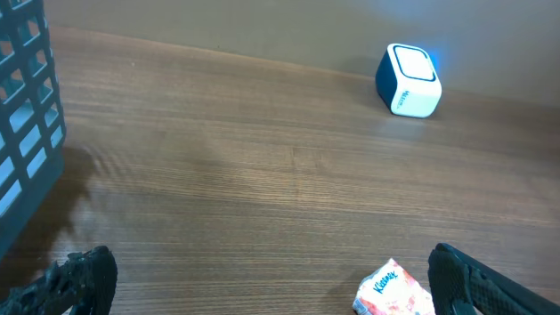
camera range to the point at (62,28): 20.3in
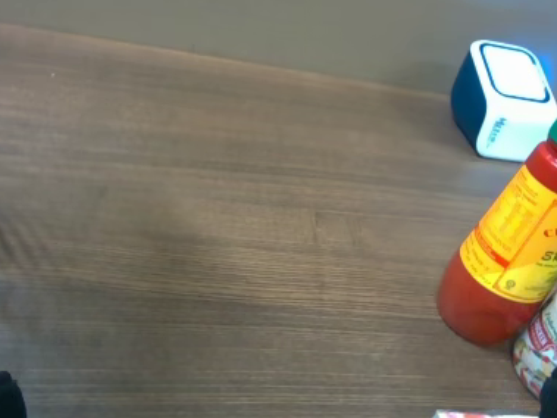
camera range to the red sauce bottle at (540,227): 10.0in
